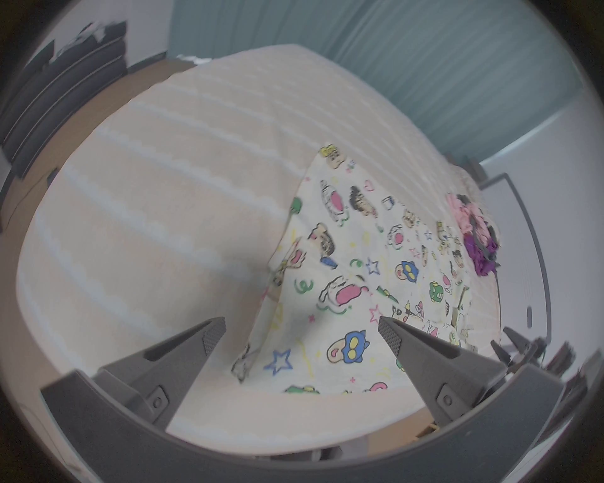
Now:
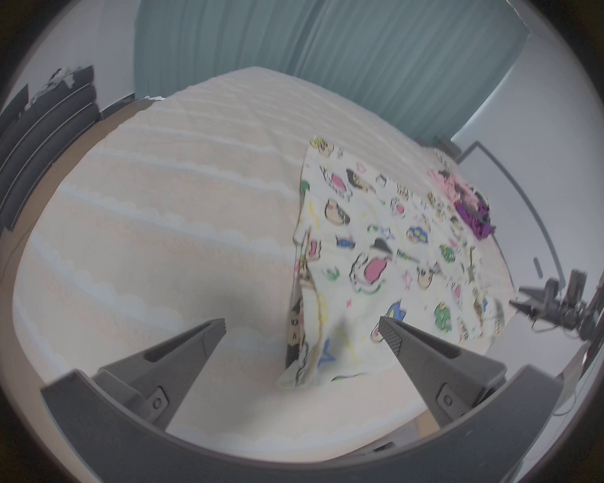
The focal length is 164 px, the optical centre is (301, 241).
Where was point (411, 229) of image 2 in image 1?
[403, 264]
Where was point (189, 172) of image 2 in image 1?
[181, 174]
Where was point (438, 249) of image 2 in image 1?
[427, 287]
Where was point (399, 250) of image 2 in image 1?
[380, 286]
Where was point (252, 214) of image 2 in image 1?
[232, 233]
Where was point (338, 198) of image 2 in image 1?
[331, 221]
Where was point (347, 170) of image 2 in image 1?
[353, 187]
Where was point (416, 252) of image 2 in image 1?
[399, 290]
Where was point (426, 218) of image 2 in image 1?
[425, 251]
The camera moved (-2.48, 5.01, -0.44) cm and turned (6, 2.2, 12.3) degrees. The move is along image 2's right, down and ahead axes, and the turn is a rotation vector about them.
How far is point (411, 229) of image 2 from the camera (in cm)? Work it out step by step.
In image 1: (403, 264)
Lens distortion: too large to triangulate
Estimated depth ≈ 25.6 cm
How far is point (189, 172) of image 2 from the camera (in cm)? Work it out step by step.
In image 1: (181, 174)
Lens distortion: too large to triangulate
Estimated depth ≈ 15.6 cm
